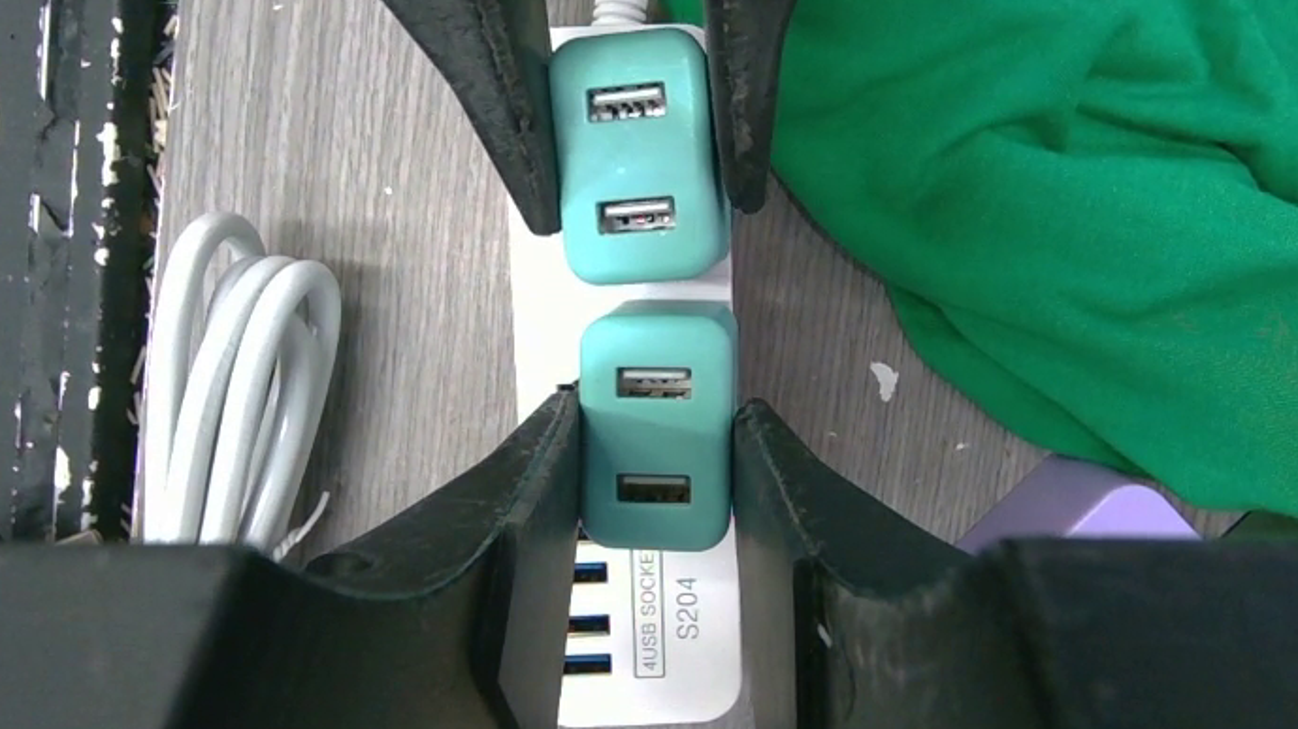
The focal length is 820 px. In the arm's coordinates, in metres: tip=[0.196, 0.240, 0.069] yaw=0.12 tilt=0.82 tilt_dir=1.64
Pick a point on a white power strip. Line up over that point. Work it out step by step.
White power strip: at (665, 680)
Spot straight below the gripper: (653, 413)
Gap right in the image ≈ 0.004 m
Gap up in the image ≈ -0.066 m
Image right, in the arm's axes = (cos(yaw), sin(yaw)) = (cos(0.12), sin(0.12)) = (0.993, 0.120)
Image up, in the arm's axes = (-sin(yaw), cos(yaw)) = (-0.120, 0.993)
Move = gap right · image right + gap up · image up = 0.004 · (0.993, 0.120) + (-0.066) · (-0.120, 0.993) = (0.012, -0.065) m
Goal = tip + move = (0.196, 0.240) + (0.012, -0.065) = (0.208, 0.175) m
Distance to move = √(0.012² + (-0.065)²) = 0.066 m
Lined up before the move (within 0.02 m)? 0.066 ≥ 0.02, so no
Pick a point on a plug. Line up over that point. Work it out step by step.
Plug: at (643, 196)
Spot straight below the gripper: (653, 413)
Gap right in the image ≈ -0.003 m
Gap up in the image ≈ 0.038 m
Image right, in the arm's axes = (cos(yaw), sin(yaw)) = (cos(0.12), sin(0.12)) = (0.993, 0.120)
Image up, in the arm's axes = (-sin(yaw), cos(yaw)) = (-0.120, 0.993)
Move = gap right · image right + gap up · image up = -0.003 · (0.993, 0.120) + 0.038 · (-0.120, 0.993) = (-0.008, 0.037) m
Goal = tip + move = (0.196, 0.240) + (-0.008, 0.037) = (0.188, 0.277) m
Distance to move = √((-0.008)² + 0.037²) = 0.038 m
Lined up before the move (within 0.02 m)? 0.038 ≥ 0.02, so no
